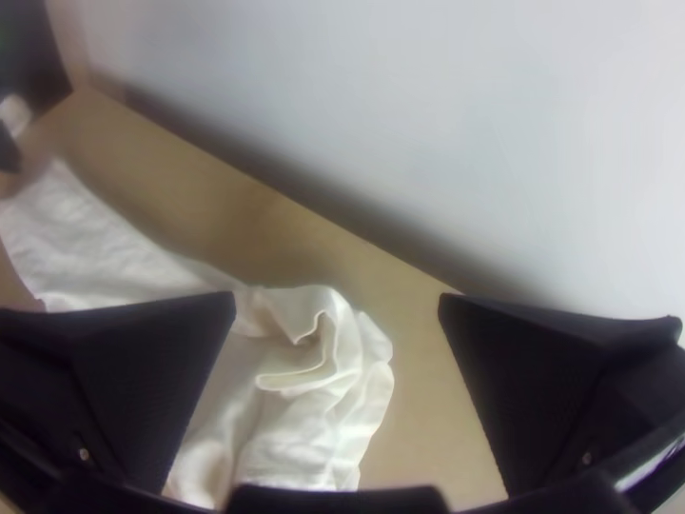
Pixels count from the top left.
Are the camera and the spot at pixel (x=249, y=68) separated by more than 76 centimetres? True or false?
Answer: False
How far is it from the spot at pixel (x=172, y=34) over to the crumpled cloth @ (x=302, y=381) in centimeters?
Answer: I get 55.3 centimetres.
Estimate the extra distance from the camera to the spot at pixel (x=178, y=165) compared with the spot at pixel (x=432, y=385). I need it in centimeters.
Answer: Approximately 10.2 centimetres.
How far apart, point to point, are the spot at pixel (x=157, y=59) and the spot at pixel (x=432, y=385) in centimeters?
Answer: It's about 68.7 centimetres.
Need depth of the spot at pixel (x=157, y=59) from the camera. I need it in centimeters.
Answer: 46.8 centimetres from the camera.
